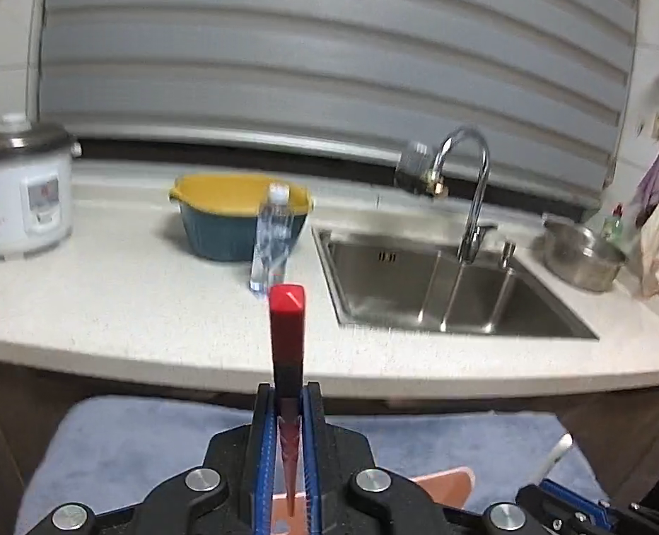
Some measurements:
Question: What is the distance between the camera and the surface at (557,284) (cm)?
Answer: 102.2

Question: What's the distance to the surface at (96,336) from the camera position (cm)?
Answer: 52.7

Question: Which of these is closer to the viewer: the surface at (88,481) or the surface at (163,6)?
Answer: surface at (88,481)

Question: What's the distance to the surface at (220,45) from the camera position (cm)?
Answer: 90.7

